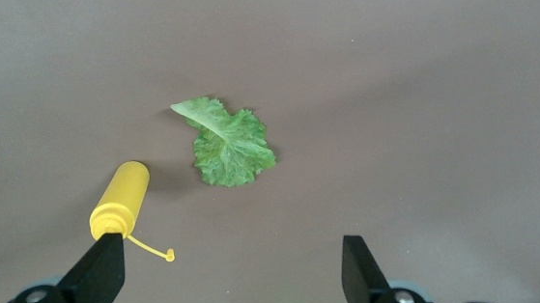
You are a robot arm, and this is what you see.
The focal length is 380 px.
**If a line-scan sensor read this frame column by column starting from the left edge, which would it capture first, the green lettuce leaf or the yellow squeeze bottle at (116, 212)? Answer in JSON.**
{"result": "the yellow squeeze bottle"}

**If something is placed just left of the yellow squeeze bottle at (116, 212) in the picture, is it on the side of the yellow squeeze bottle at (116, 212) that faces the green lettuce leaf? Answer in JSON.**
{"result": "no"}

